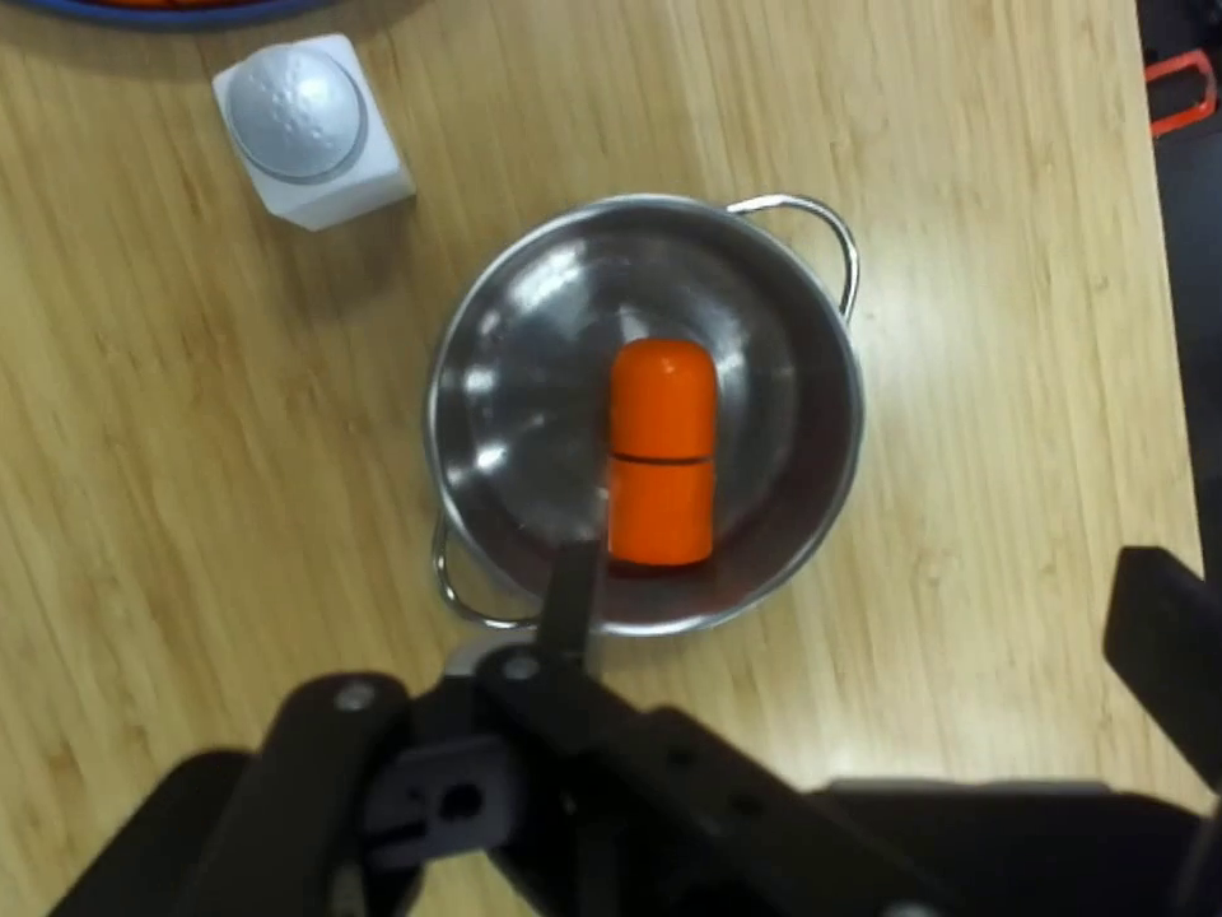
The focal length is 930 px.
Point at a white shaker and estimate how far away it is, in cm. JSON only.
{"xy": [297, 103], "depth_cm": 22.0}
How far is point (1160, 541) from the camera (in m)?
0.344
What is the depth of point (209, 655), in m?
0.307
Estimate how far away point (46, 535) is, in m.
0.294
